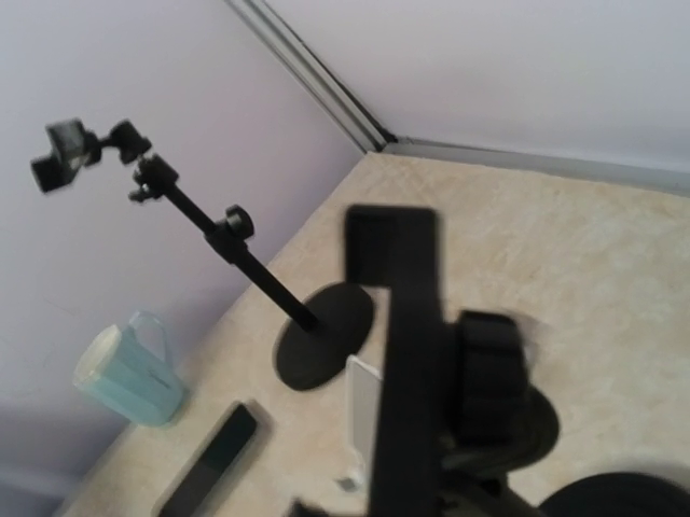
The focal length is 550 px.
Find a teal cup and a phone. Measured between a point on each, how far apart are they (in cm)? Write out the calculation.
Teal cup: pixel (119, 372), depth ≈ 55.6 cm
Phone: pixel (235, 433), depth ≈ 48.3 cm
Offset across the image ≈ 14.5 cm
Depth offset = 55.6 - 48.3 = 7.3 cm
Distance = √(offset across the image² + depth offset²) = √(14.5² + 7.3²) = 16.2 cm
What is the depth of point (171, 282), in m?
0.713
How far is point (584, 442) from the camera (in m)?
0.272
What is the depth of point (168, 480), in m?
0.527
